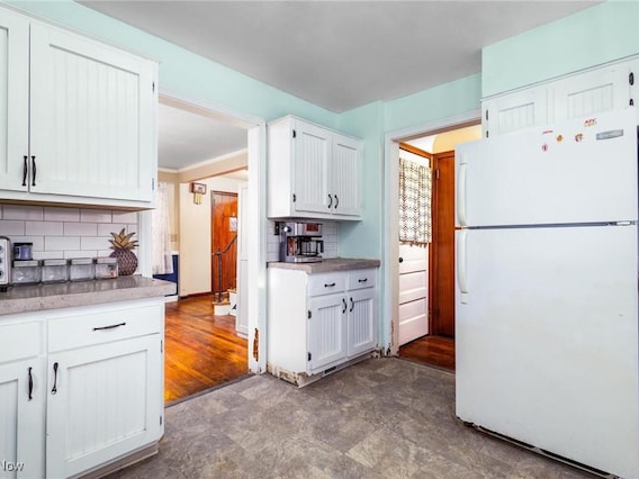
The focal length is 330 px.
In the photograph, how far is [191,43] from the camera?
7.75 ft

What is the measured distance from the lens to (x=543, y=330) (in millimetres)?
1725

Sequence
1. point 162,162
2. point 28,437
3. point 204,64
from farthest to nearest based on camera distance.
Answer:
1. point 162,162
2. point 204,64
3. point 28,437

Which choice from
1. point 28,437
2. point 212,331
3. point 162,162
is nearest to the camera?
point 28,437

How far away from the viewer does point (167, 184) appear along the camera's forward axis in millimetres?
6176

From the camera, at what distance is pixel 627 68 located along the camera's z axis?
187 centimetres

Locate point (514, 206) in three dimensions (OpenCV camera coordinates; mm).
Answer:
(1080, -184, 1815)

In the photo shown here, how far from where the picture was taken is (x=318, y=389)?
2.60m

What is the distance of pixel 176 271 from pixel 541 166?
19.9 ft

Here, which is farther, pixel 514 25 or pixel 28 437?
pixel 514 25

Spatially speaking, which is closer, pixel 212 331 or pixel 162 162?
pixel 212 331

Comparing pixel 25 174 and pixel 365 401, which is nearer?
pixel 25 174

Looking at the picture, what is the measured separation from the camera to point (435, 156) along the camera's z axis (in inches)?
167

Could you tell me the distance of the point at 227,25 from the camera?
216 centimetres

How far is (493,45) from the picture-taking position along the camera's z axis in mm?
2362

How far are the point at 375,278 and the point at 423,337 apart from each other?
1.38 m

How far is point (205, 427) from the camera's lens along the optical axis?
2.06 meters

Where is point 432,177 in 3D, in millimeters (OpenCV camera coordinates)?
(1469, -810, 4263)

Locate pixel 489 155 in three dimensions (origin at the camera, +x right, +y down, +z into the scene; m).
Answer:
(0.99, -0.49, 1.91)

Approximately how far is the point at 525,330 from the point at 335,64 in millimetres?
2304

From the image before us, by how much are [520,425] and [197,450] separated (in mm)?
1785

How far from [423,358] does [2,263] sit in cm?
329

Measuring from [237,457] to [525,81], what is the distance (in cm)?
294
